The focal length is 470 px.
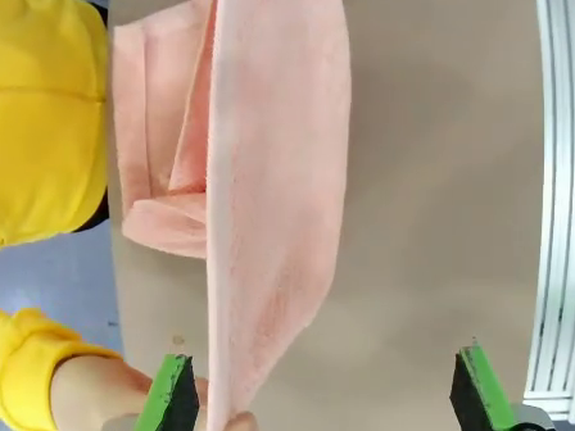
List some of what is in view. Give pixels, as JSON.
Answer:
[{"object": "towel", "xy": [272, 175]}]

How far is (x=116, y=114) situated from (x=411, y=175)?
42.0 centimetres

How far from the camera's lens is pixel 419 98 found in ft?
1.760

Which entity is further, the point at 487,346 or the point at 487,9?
the point at 487,346

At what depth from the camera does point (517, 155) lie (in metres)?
0.514

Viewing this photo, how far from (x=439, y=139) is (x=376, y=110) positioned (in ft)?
0.274

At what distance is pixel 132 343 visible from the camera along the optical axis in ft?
2.240

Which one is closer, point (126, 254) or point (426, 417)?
point (426, 417)

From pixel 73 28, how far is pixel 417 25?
0.470 m

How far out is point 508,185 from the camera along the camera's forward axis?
522 millimetres

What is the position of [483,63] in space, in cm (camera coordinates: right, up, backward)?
(23.4, 18.7, -51.1)

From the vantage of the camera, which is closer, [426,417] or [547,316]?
[426,417]

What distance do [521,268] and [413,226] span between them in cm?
14.9

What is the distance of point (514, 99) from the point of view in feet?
1.662

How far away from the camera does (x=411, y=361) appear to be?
0.579m

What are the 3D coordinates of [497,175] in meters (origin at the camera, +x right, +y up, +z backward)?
(0.253, 0.051, -0.524)

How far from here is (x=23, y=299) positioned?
73.63 inches

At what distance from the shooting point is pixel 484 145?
52.3cm
